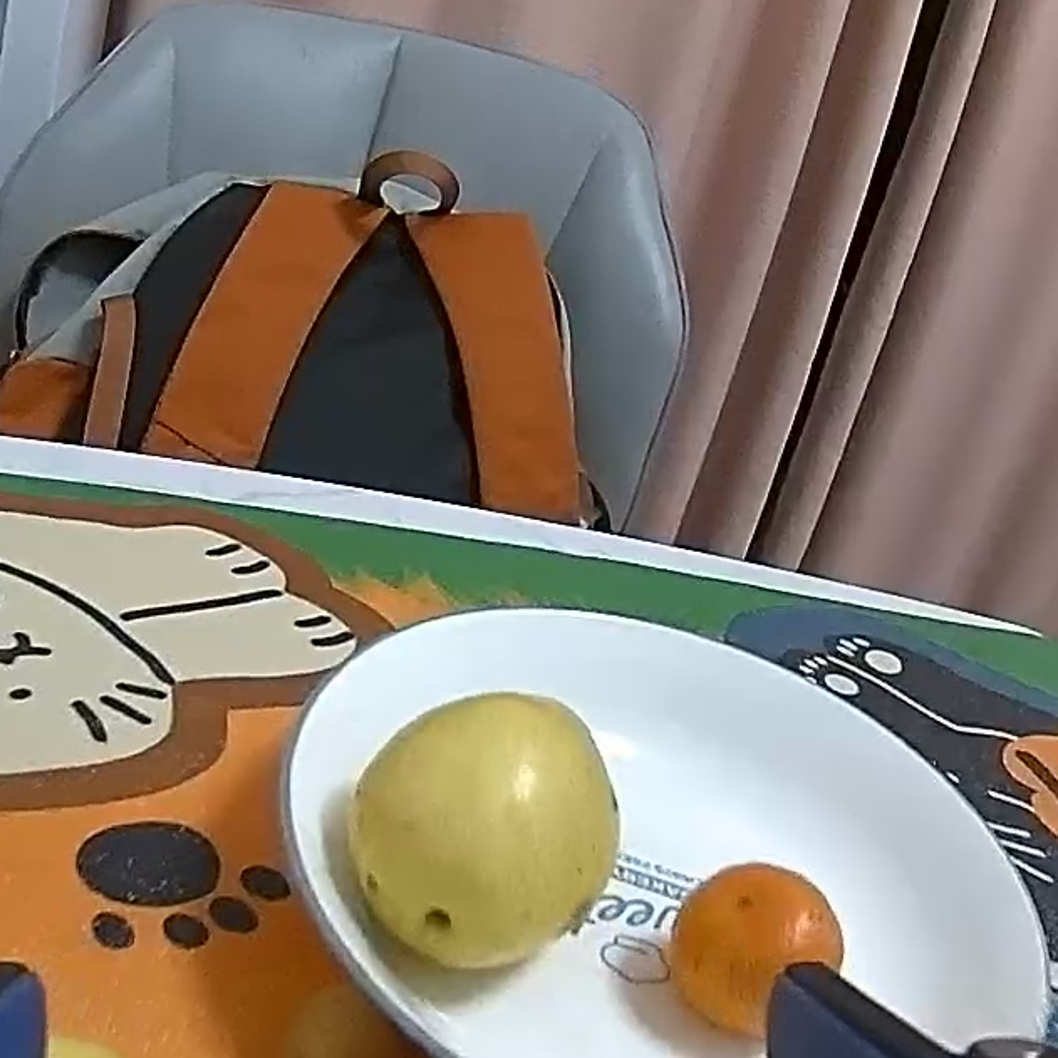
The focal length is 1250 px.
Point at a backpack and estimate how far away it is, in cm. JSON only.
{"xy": [317, 332], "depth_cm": 72.2}
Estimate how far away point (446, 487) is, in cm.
71.4
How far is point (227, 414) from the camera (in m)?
0.689
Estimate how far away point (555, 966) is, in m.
0.306
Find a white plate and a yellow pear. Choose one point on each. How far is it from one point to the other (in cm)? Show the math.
White plate: pixel (726, 755), depth ≈ 37.6 cm
Yellow pear: pixel (485, 817), depth ≈ 26.9 cm
Offset across the image ≈ 8.2 cm
Depth offset = 37.6 − 26.9 = 10.7 cm
Straight-line distance = √(offset across the image² + depth offset²) = √(8.2² + 10.7²) = 13.5 cm
